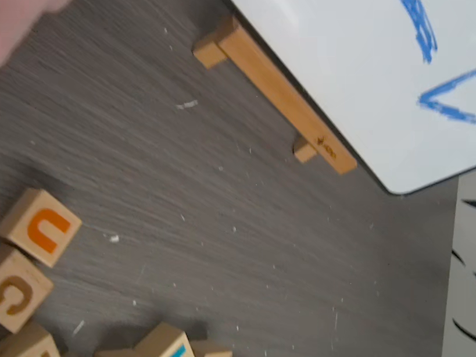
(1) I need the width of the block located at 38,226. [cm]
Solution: Somewhere near 3.6 cm.
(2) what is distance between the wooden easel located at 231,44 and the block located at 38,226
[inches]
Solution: I get 7.1 in.
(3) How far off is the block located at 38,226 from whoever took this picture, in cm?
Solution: The depth is 21.3 cm.
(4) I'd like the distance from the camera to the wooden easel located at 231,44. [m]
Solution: 0.291 m from the camera.
